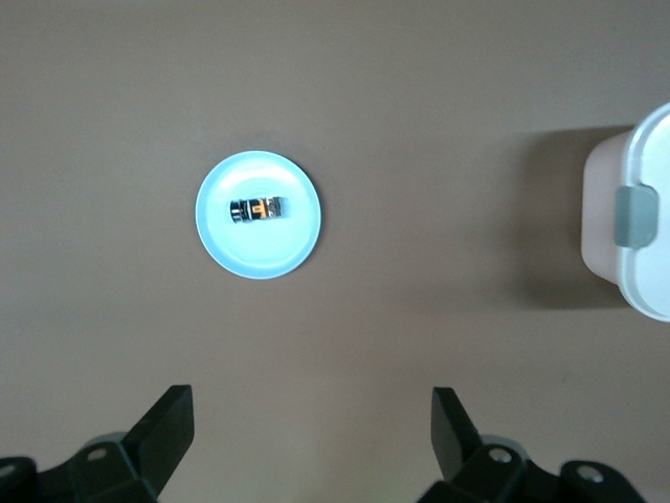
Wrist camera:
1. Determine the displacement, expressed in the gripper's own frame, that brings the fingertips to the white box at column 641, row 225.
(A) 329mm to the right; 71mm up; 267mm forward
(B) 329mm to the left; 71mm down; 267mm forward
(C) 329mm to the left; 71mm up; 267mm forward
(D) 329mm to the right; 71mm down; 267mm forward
A
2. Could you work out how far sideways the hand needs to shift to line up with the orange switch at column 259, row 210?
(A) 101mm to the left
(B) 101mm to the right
A
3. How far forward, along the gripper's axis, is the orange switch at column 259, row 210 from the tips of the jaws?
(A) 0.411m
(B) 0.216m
A
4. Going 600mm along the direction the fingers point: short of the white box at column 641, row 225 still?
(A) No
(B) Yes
A
